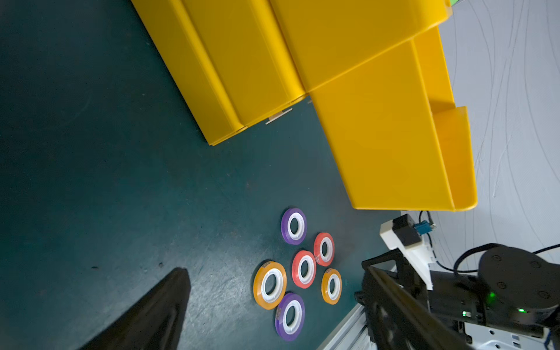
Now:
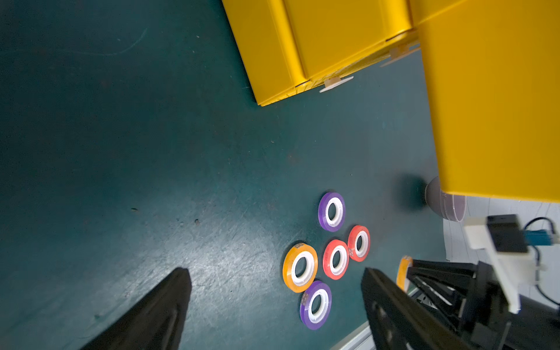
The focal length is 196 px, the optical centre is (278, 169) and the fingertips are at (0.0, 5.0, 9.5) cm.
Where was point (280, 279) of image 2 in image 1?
[252, 301]
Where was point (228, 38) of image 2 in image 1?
[173, 90]
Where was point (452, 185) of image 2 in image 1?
[357, 204]
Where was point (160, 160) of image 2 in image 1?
[117, 214]
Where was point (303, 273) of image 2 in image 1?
[274, 290]
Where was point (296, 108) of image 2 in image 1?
[247, 140]
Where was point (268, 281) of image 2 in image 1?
[240, 305]
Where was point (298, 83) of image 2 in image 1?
[238, 129]
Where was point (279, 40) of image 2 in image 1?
[216, 96]
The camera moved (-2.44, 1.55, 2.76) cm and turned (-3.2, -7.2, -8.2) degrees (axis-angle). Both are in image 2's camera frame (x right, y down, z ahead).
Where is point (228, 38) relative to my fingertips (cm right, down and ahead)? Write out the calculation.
Same point in image 1: (173, 90)
Lens distortion: small
With the camera's turn undone = (173, 90) rotated by (3.2, 7.2, 8.2) degrees = (213, 69)
Disparity in y = 69 - 38 = 31 px
Pixels from centre = 69 - 169 = -100 px
Depth = (focal length · move down - pixels from centre · move ahead) / disparity = (196 · 1.55 - (-100) · 2.76) / 31 = (303.8 - (-276)) / 31 = 579.8 / 31 = 18.7 cm
Right of the camera ≈ -4.8 cm
Down from the camera ≈ -11.8 cm
From the fingertips = (right, down, depth) - fingertips = (-4.8, -11.8, 18.7) - (0.0, 5.0, 9.5) = (-4.8, -16.8, 9.2) cm
Is that point where the fingertips would close? no
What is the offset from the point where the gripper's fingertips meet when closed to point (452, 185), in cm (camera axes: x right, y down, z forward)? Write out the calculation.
Same point in image 1: (357, 204)
Lens distortion: small
With the camera's turn undone = (357, 204) rotated by (3.2, 7.2, 8.2) degrees = (381, 208)
Disparity in x = 381 - 452 = -71 px
Pixels from centre = 381 - 278 = 103 px
Depth = (focal length · move right - pixels from centre · move ahead) / disparity = (196 · (-2.44) - 103 · 2.76) / (-71) = (-478.24 - 284.28) / (-71) = -762.52 / (-71) = 10.7 cm
Right of the camera = (x - centre x) · depth / focal length = (452 - 278) · 10.7 / 196 = 9.5 cm
Down from the camera = (y - centre y) · depth / focal length = (185 - 169) · 10.7 / 196 = 0.9 cm
From the fingertips = (right, down, depth) - fingertips = (9.5, 0.9, 10.7) - (0.0, 5.0, 9.5) = (9.5, -4.1, 1.2) cm
Is that point where the fingertips would close? no
